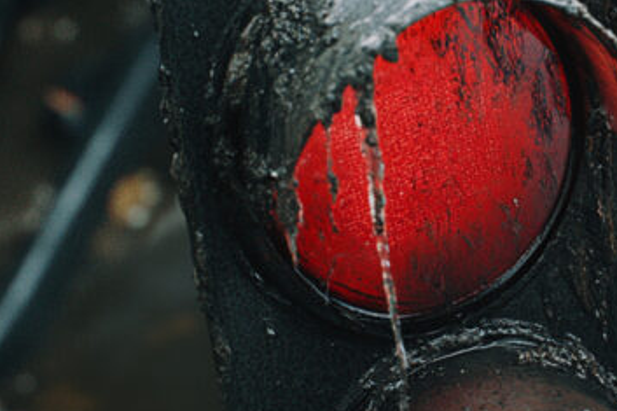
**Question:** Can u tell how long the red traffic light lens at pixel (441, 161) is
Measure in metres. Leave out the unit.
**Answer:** 0.188

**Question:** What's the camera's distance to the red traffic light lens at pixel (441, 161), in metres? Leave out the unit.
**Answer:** 1.252

